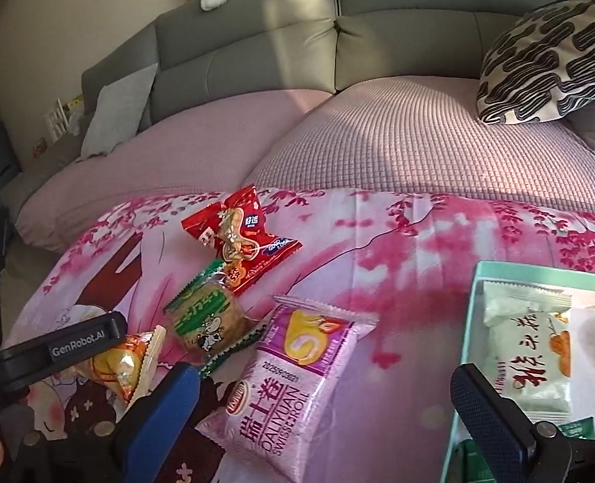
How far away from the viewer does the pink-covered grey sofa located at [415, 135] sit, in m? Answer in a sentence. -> Measured from the camera, the pink-covered grey sofa located at [415, 135] is 0.344 metres away.
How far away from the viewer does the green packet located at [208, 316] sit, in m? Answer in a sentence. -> Measured from the camera, the green packet located at [208, 316] is 0.196 metres away.
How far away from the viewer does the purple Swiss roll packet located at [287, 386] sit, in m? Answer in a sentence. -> Measured from the camera, the purple Swiss roll packet located at [287, 386] is 0.134 metres away.
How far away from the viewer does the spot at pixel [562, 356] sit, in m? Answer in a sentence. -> Measured from the camera, the spot at pixel [562, 356] is 0.105 metres away.
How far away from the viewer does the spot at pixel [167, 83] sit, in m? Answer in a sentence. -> Measured from the camera, the spot at pixel [167, 83] is 0.981 metres away.
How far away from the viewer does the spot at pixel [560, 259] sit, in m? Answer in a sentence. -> Measured from the camera, the spot at pixel [560, 259] is 0.165 metres away.
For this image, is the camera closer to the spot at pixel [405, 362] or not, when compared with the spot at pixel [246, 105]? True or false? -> true
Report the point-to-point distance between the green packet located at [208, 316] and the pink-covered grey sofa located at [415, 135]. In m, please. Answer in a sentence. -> The distance from the green packet located at [208, 316] to the pink-covered grey sofa located at [415, 135] is 0.314 metres.
